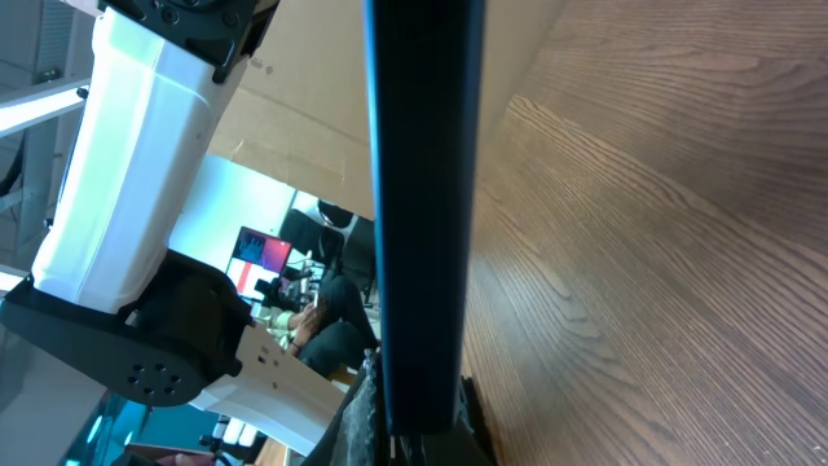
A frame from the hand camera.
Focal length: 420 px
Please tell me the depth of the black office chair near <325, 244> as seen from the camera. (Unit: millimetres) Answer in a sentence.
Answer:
It's 3800 mm away.
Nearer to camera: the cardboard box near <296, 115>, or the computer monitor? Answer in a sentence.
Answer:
The cardboard box is closer.
